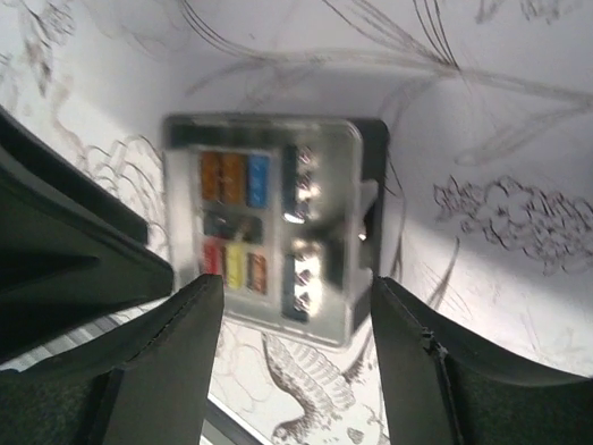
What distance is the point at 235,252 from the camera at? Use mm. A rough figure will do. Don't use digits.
one hundred seventy-seven millimetres

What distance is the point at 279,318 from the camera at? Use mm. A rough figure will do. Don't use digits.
one hundred seventy-three millimetres

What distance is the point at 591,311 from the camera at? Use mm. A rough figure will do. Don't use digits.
one hundred fifty-four millimetres

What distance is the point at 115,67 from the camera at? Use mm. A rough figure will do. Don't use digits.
two hundred thirty-nine millimetres

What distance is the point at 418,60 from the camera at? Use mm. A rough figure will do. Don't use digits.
one hundred sixty-three millimetres

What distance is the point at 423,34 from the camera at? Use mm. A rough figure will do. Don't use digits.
one hundred sixty-one millimetres

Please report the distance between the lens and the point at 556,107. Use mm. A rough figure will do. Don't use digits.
one hundred forty-six millimetres

